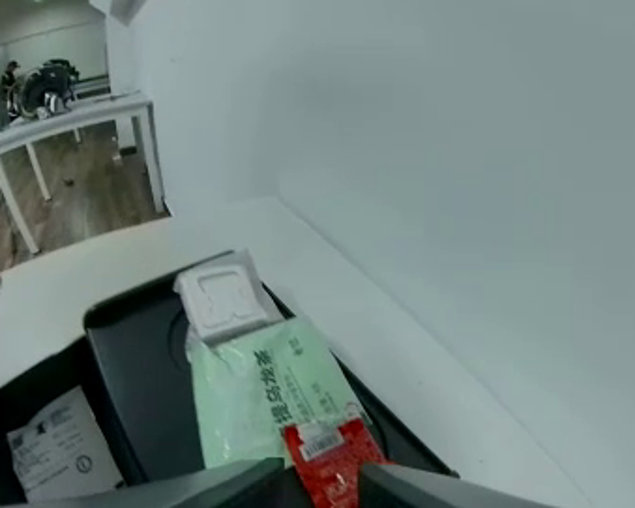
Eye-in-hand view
Euclidean the red packet at [336, 480]–the surface at [223, 246] - 340 mm.
depth reading for the red packet at [336, 480] - 115 mm.
depth reading for the surface at [122, 104] - 1540 mm.
viewer distance to the surface at [81, 327] - 254 mm.
far object the surface at [115, 413] vs the surface at [223, 246] - The surface at [223, 246].
distance from camera to the surface at [471, 403] - 240 mm.
